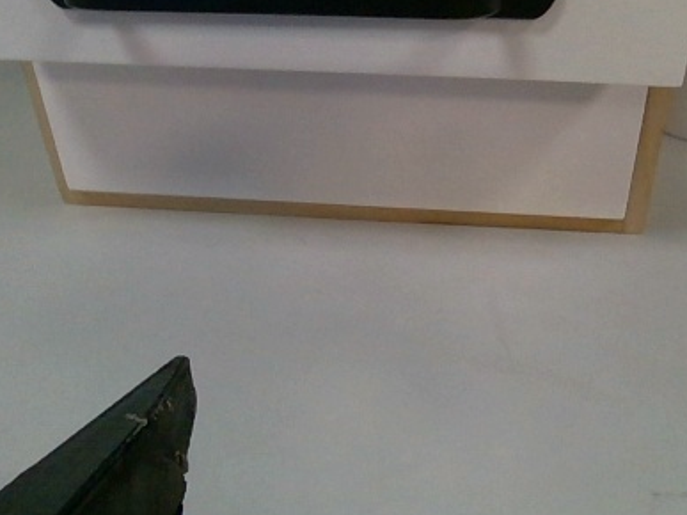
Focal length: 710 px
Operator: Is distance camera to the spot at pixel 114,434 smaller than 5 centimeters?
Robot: No
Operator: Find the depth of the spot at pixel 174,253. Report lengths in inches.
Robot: The spot at pixel 174,253 sits about 15.8 inches away.
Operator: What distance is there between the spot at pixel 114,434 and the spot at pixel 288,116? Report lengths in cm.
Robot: My estimate is 31.2 centimeters.
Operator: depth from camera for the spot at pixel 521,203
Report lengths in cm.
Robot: It's 38.7 centimeters away.
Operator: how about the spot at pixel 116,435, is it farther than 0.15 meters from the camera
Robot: No
